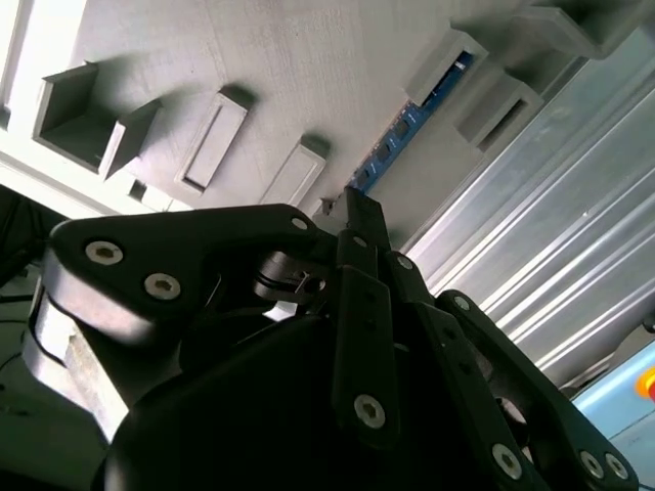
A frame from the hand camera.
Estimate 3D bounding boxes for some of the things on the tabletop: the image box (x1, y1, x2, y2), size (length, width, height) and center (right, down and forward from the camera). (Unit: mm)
1. gray rectangular block: [403, 29, 489, 105], [36, 15, 24], [51, -85, 187] mm
2. gray rectangular block: [455, 73, 542, 152], [34, 19, 25], [83, -65, 199] mm

